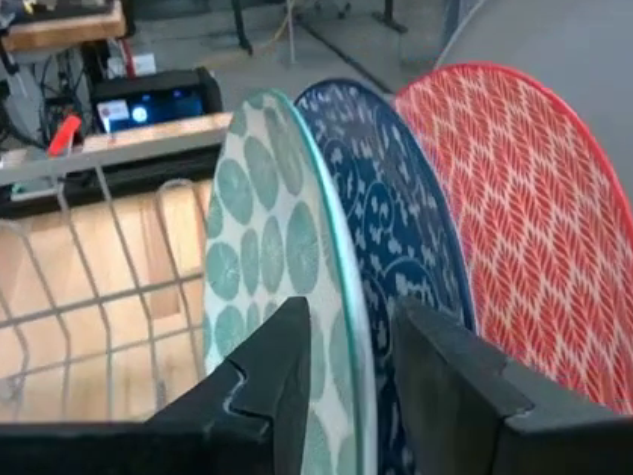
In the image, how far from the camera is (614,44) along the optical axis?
209 mm

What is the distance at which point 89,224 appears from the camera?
1.607ft

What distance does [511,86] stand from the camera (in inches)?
6.95

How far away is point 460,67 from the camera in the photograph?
20.2cm

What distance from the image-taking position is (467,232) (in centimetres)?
21.3

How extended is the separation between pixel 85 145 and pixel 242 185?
1.648ft

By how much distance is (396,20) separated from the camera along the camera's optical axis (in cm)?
404.0

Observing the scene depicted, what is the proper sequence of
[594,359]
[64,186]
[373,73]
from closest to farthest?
[594,359], [64,186], [373,73]

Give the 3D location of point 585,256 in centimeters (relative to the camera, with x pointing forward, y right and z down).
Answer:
(15.3, 8.5, 0.6)

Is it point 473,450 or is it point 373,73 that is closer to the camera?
point 473,450

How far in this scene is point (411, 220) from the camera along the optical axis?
0.13 metres

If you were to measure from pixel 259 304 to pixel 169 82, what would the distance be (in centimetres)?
195.6

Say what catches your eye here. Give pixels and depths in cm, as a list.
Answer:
- navy plate (392, 224): 13.1 cm

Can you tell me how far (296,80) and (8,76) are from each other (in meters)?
1.88

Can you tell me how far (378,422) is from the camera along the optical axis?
11.0cm

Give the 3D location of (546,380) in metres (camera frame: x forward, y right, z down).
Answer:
(0.068, 0.032, 0.020)

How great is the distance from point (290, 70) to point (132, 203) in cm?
300.6

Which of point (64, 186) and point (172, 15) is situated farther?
point (172, 15)
